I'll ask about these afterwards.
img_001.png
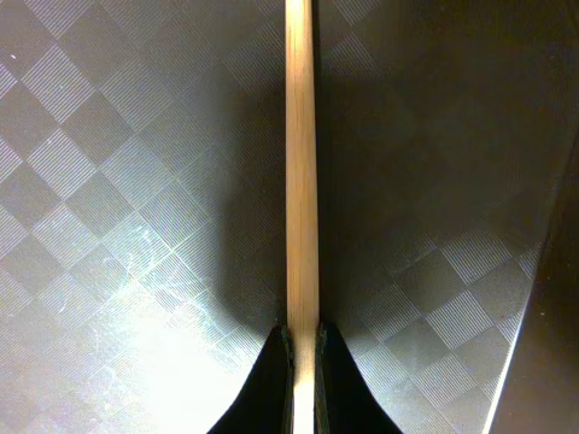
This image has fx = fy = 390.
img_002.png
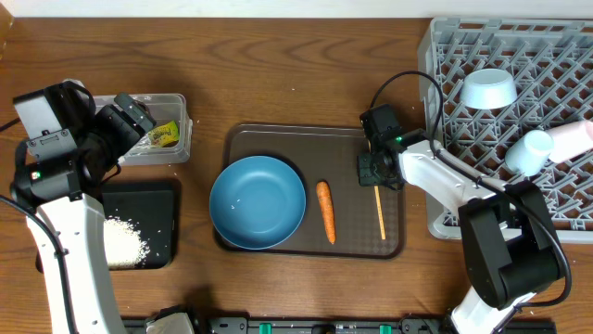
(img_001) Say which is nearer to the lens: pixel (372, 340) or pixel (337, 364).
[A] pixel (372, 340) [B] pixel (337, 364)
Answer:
[B] pixel (337, 364)
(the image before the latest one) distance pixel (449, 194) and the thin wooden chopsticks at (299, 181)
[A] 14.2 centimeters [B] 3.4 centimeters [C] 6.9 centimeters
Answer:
[B] 3.4 centimeters
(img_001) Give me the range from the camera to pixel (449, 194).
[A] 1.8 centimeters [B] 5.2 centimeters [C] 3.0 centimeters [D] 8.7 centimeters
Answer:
[D] 8.7 centimeters
